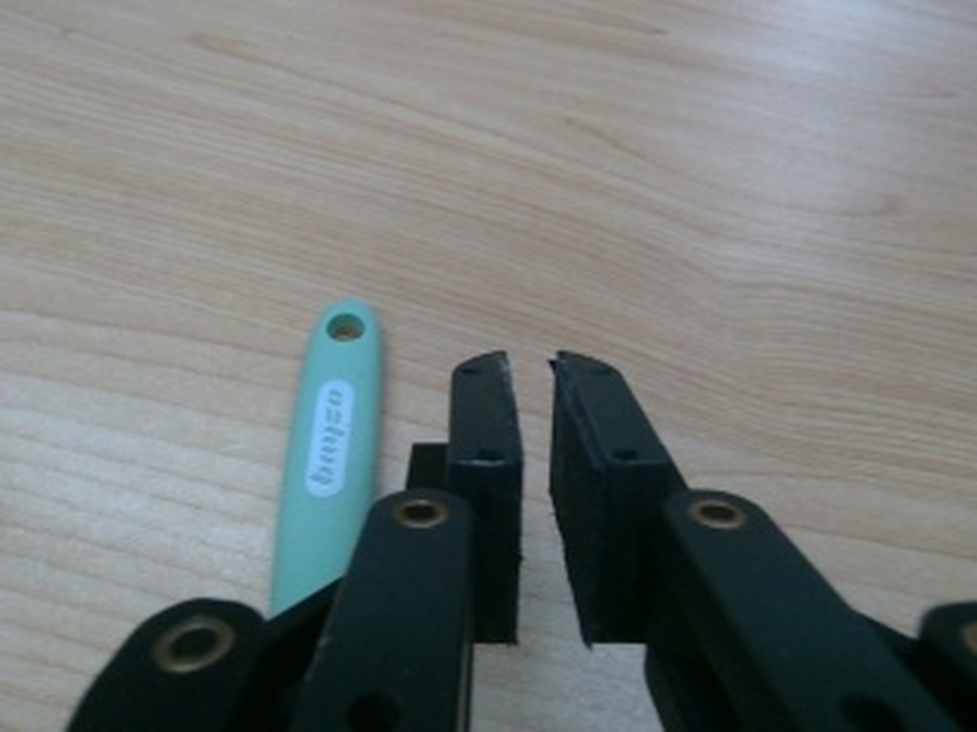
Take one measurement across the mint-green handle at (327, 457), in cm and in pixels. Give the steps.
Real span ≈ 1.7 cm
Endpoints: (288, 452), (376, 464)
Span in pixels = √((376 − 288)² + (464 − 452)²) = 89 px
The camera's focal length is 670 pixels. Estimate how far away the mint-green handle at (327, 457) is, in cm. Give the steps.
Distance from the camera = focal length × real span ÷ span in pixels = 670 × 1.7 ÷ 89 = 12.8 cm
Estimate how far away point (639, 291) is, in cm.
16.3
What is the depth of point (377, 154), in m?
0.18
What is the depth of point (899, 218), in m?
0.18
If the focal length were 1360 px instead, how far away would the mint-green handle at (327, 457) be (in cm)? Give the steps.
Distance from the camera = focal length × real span ÷ span in pixels = 1360 × 1.7 ÷ 89 = 26.0 cm
